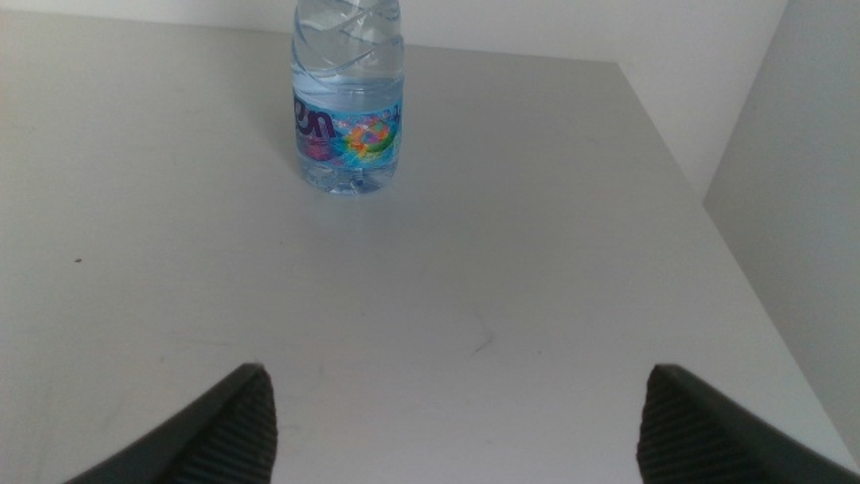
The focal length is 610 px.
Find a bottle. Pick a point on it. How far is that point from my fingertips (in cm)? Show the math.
Where the fingertips would meet: pixel (458, 408), depth ≈ 11.9 cm
Bottle: pixel (347, 41), depth ≈ 32.3 cm
Forward = object depth − fingertip depth = 32.3 − 11.9 = 20.4 cm
Right of the fingertips ≈ -4.7 cm
Down from the fingertips ≈ -14.0 cm
Total distance = √(forward² + right² + down²) = √(20.4² + (-4.7)² + (-14.0)²) = 25.2 cm
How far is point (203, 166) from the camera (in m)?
0.39
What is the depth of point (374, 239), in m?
0.35
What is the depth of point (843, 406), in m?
0.45
